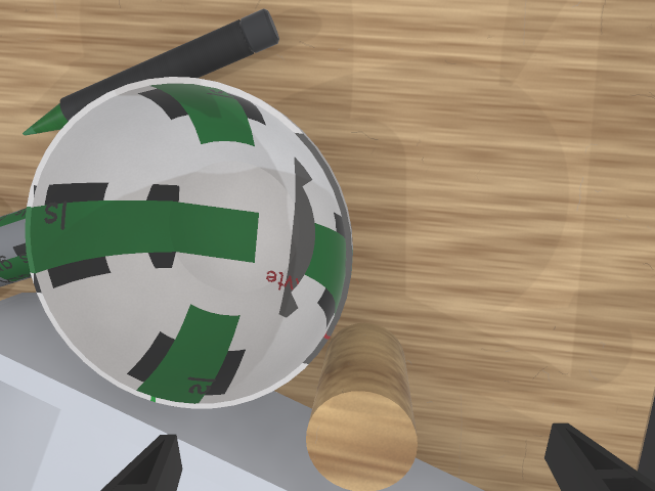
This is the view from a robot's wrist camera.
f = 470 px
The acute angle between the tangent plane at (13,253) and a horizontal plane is 10 degrees.
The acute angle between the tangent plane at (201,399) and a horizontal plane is 87 degrees.
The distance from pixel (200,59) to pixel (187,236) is 0.067 m.
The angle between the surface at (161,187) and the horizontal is 44 degrees.
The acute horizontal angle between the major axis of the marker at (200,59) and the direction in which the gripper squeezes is 20 degrees.
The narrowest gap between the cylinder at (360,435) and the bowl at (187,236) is 0.010 m.
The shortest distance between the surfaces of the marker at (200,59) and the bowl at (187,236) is 0.018 m.
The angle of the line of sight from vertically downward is 12 degrees.
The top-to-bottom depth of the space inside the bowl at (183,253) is 0.050 m.
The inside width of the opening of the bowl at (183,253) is 0.095 m.
